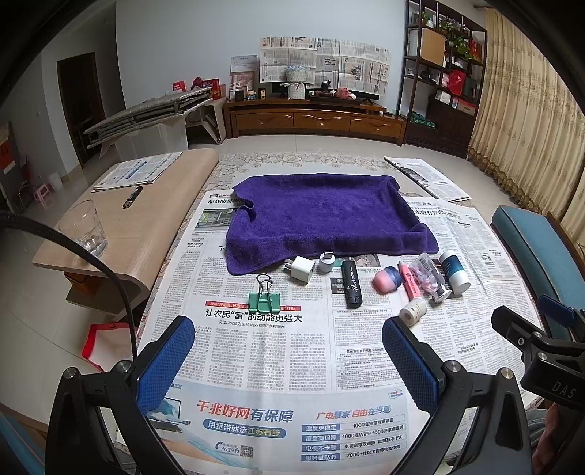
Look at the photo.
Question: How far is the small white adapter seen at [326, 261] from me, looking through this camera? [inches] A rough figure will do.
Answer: 13 in.

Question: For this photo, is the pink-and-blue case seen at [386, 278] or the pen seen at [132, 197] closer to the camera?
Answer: The pink-and-blue case.

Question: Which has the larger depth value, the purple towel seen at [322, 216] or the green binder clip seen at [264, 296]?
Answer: The purple towel.

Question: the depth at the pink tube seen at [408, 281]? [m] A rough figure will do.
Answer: 0.31 m.

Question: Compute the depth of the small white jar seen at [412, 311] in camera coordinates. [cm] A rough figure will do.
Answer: 26 cm.

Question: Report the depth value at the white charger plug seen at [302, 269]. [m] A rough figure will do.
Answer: 0.32 m.

